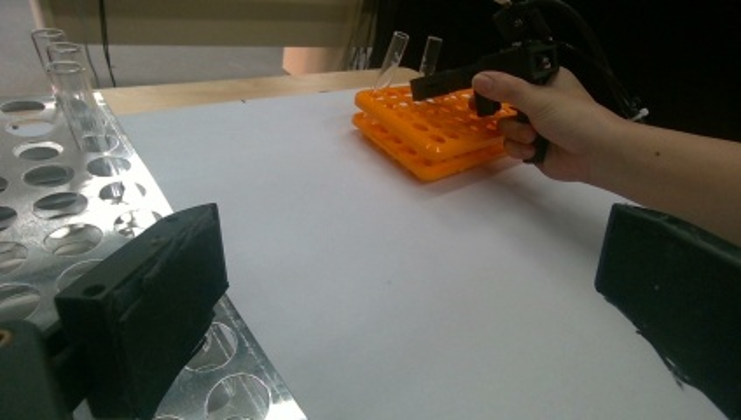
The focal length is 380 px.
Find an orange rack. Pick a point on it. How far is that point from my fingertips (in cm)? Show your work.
Where the fingertips would meet: at (404, 216), depth ≈ 11.2 cm
Orange rack: at (430, 133), depth ≈ 36.9 cm
Ahead = object depth - fingertip depth = 36.9 - 11.2 = 25.7 cm
Right of the fingertips ≈ 4.9 cm
Down from the fingertips ≈ -7.6 cm
Total distance = sqrt(ahead^2 + right^2 + down^2) = sqrt(25.7^2 + 4.9^2 + (-7.6)^2) = 27.2 cm
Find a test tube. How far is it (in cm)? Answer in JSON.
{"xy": [394, 53], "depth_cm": 37.6}
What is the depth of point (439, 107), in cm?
42.2
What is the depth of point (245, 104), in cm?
42.8
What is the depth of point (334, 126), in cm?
43.6
